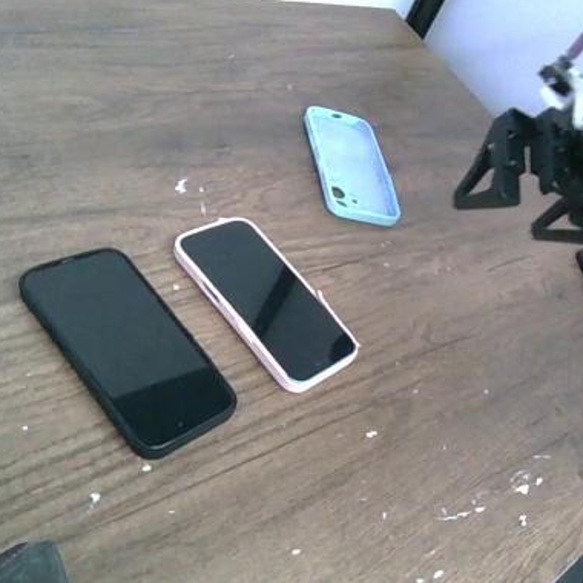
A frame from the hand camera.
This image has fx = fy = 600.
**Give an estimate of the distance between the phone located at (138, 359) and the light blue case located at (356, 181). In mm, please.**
approx. 310 millimetres

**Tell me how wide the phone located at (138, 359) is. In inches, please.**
approx. 2.9 inches

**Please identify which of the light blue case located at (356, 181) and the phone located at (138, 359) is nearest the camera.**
the phone

